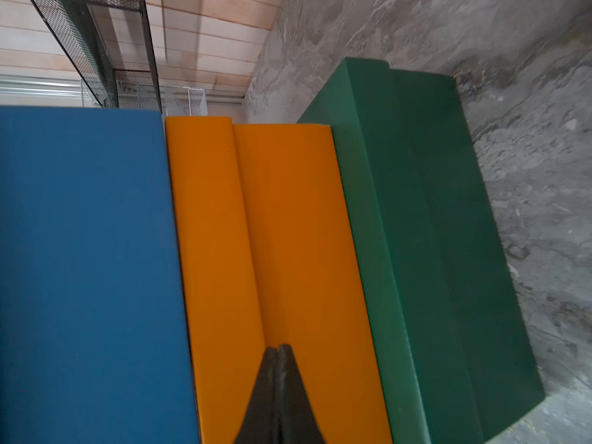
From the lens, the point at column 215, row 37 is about 57.8 cm away.
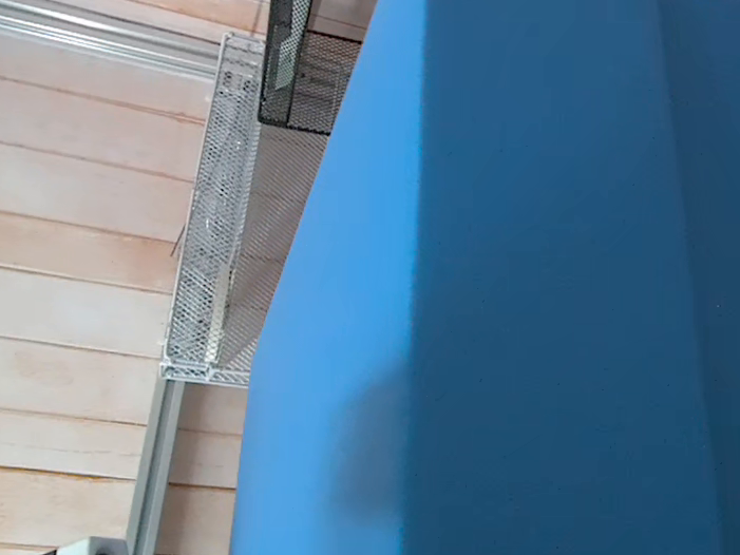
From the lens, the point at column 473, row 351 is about 8.5 cm away.
